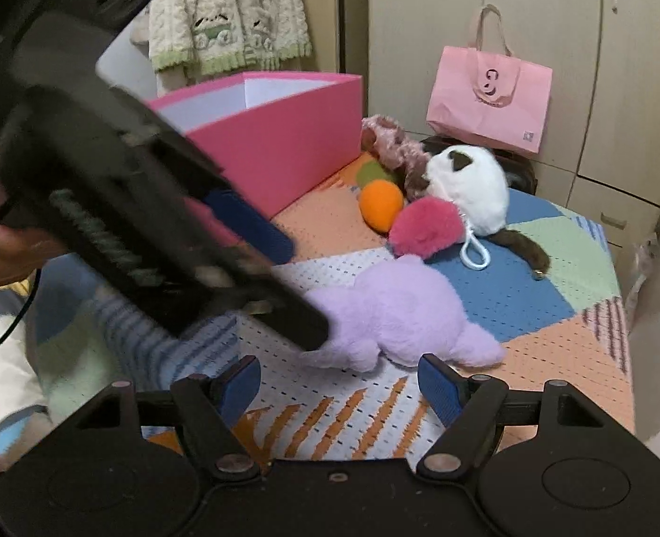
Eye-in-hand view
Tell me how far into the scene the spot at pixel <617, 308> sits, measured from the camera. about 22.4 cm
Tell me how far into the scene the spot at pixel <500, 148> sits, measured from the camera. about 81.5 cm
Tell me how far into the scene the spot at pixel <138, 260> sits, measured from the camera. about 7.5 cm
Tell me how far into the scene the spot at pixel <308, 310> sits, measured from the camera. about 13.1 cm
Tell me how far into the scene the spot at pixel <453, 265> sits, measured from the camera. about 26.6 cm
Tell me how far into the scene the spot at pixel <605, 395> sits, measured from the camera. about 16.2 cm
